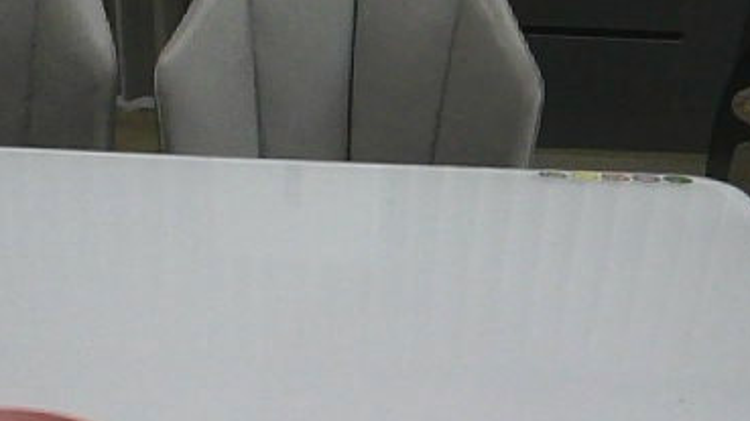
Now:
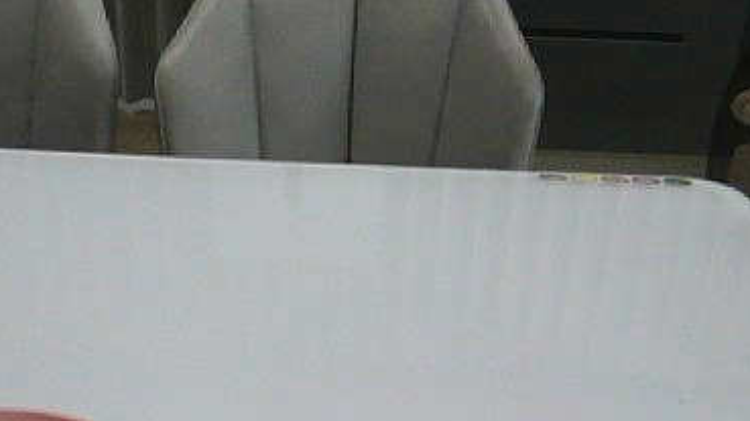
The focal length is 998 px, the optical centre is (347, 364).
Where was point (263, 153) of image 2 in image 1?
[262, 151]
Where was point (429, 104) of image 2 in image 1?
[429, 102]
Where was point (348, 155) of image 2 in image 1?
[348, 153]
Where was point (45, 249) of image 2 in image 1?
[44, 247]
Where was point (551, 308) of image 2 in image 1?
[551, 306]
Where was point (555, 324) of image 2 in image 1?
[555, 322]
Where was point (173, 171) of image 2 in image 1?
[172, 169]
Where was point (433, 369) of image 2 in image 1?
[433, 367]
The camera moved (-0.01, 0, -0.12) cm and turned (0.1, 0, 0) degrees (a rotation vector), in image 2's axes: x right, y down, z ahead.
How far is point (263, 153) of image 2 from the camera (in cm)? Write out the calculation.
In image 1: (262, 151)
Lens distortion: small
With the camera's turn undone = (262, 151) rotated by (-0.1, 0, 0) degrees = (262, 153)
Parallax in x = 262 - 263 = -1 px, too small to triangulate
Depth: about 130.2 cm
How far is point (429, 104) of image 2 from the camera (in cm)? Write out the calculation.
In image 1: (429, 102)
Lens distortion: small
With the camera's turn undone = (429, 102) rotated by (-0.1, 0, 0) degrees = (429, 104)
Parallax in x = 429 - 429 = 0 px, too small to triangulate
Depth: about 128.0 cm
